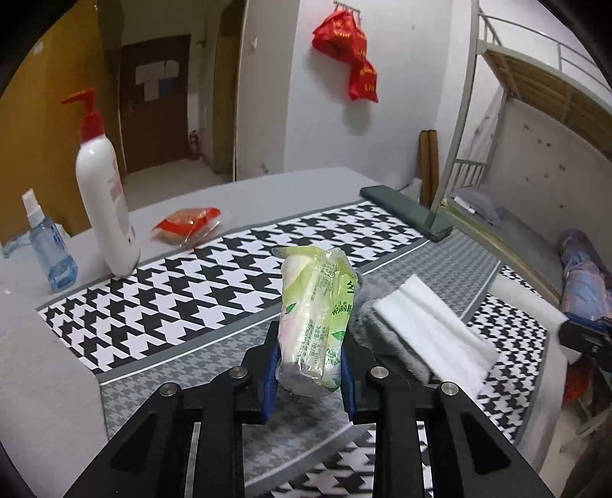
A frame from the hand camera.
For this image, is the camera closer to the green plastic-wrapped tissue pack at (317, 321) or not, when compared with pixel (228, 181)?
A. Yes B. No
A
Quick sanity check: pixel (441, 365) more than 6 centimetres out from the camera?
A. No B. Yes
B
